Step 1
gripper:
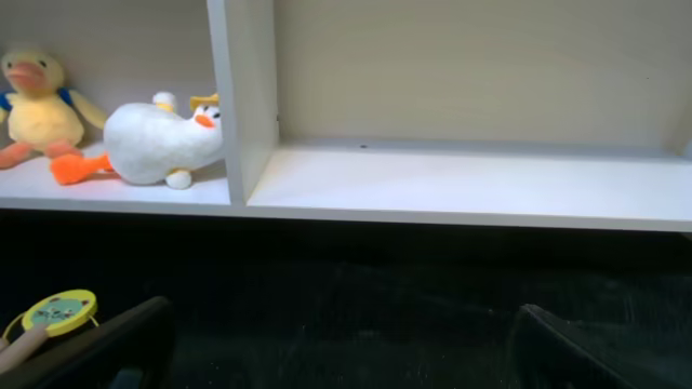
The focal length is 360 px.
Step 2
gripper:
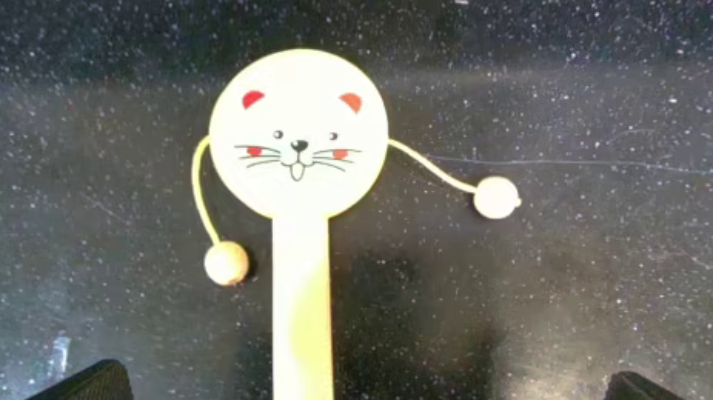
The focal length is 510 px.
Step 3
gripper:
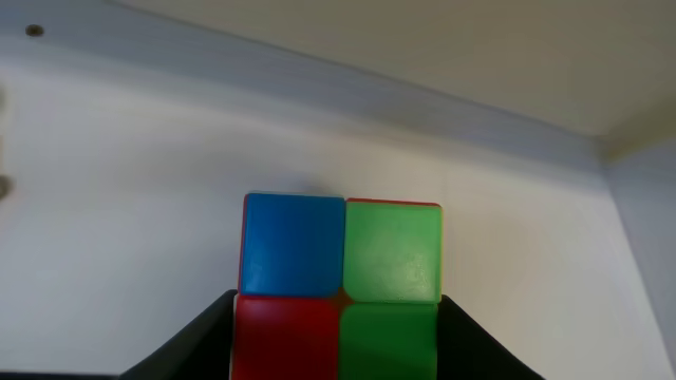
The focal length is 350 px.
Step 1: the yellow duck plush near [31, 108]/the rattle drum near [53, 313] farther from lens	The yellow duck plush.
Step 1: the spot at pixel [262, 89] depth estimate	0.367 m.
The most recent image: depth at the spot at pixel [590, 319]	0.233 m.
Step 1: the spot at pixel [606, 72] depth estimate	0.443 m.
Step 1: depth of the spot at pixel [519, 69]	0.443 m.
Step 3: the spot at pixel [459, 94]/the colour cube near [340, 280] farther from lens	The spot at pixel [459, 94].
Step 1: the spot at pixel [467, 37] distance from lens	0.427 m.
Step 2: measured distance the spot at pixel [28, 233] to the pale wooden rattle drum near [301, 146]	0.086 m.
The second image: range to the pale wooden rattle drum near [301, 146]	0.135 m.
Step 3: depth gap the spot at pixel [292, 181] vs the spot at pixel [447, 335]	0.117 m.
